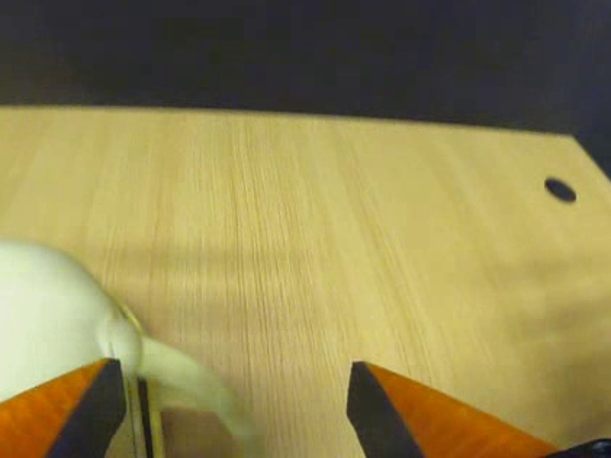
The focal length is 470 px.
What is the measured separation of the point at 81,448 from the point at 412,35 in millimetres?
441

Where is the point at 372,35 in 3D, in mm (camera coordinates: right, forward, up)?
(69, 403, 205)

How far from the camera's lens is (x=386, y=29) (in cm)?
39.5

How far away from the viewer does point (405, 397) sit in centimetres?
12.5

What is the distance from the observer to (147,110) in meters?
0.48

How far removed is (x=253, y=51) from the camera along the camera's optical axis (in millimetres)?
424

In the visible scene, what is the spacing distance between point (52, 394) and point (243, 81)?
41.9cm

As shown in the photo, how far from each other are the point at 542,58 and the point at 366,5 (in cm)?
22.5

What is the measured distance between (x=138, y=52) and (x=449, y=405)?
441 mm

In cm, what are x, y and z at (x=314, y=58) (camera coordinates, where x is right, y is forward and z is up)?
(1.2, 43.2, 19.1)

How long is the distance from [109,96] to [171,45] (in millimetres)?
102

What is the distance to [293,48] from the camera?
0.42 metres

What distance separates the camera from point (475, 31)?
1.323ft

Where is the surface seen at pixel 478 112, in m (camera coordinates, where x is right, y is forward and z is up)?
(0.209, 0.510, 0.150)

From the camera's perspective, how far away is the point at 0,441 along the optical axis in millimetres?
82

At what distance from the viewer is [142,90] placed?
45.6 centimetres

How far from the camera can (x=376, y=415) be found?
5.03 inches
